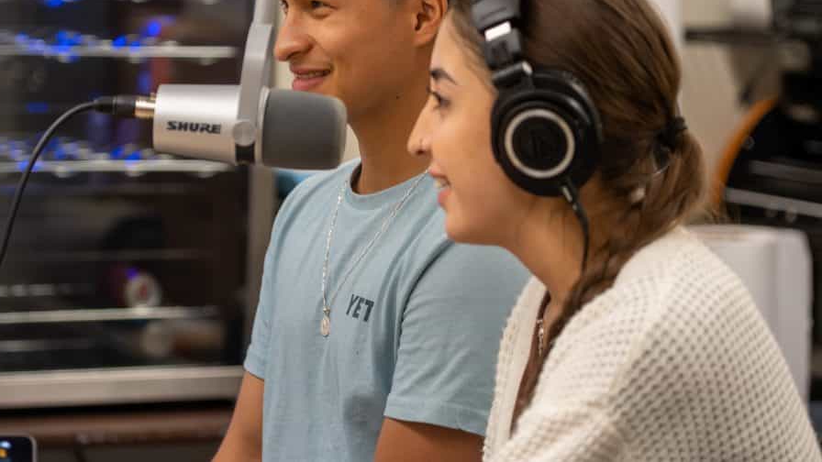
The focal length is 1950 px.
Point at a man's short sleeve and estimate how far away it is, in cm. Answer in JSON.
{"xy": [267, 291], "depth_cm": 194.2}
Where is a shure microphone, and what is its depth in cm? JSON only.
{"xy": [247, 101], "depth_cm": 139.4}
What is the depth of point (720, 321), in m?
1.410
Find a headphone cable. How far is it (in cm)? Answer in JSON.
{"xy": [581, 216], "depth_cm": 149.3}
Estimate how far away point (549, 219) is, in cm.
154.0
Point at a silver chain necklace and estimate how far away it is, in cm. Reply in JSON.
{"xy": [361, 256], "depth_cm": 179.5}
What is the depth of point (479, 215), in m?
1.538
